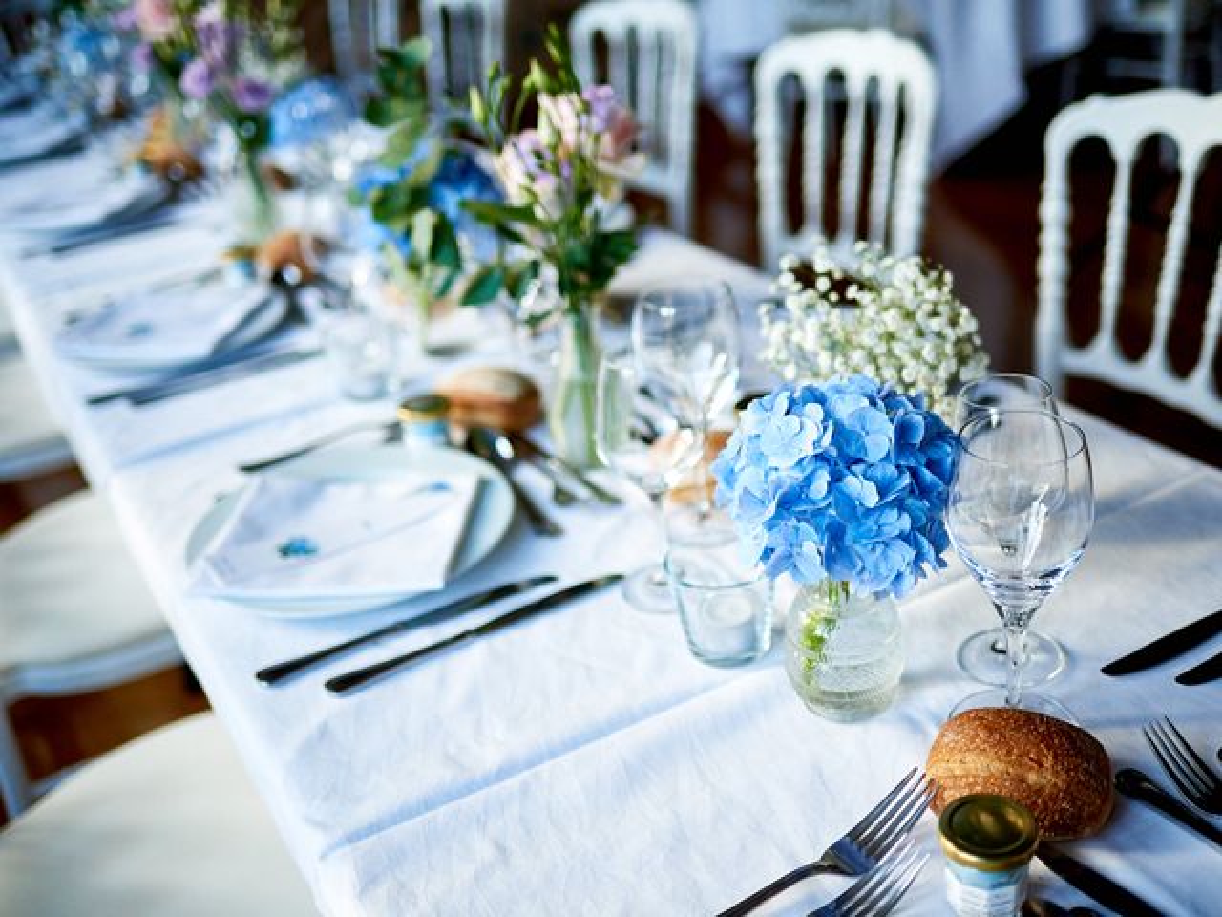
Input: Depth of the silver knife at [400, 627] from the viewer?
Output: 138 cm
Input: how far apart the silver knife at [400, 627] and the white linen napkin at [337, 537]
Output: 13 cm
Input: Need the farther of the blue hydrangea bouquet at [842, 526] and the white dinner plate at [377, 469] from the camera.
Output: The white dinner plate
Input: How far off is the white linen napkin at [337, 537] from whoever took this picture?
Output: 148 cm
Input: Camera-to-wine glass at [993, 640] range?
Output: 132 cm
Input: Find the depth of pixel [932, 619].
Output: 135 cm
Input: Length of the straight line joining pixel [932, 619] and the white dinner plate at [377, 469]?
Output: 49 cm
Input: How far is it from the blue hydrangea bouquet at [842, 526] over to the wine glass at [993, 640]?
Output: 21 cm
